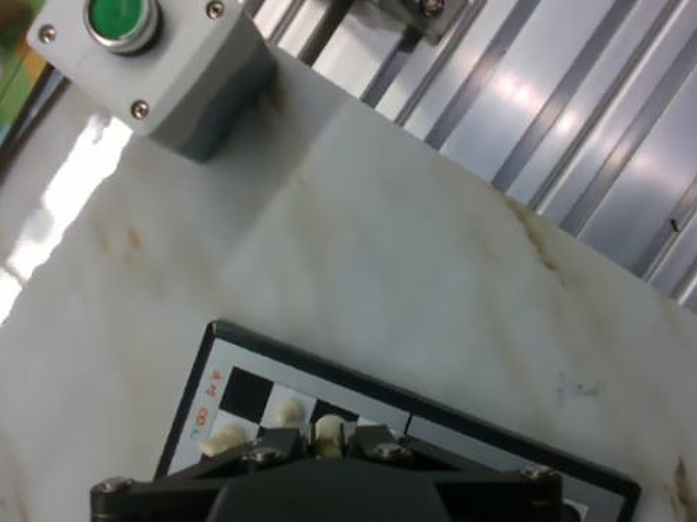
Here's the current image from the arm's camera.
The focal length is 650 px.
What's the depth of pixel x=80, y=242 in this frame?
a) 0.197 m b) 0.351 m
b
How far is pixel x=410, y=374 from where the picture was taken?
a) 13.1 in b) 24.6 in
a
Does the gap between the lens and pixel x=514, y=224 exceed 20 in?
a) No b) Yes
a
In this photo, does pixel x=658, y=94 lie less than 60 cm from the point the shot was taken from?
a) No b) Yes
b
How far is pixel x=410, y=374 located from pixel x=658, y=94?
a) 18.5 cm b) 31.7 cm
a
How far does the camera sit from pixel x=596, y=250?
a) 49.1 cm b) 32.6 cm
b
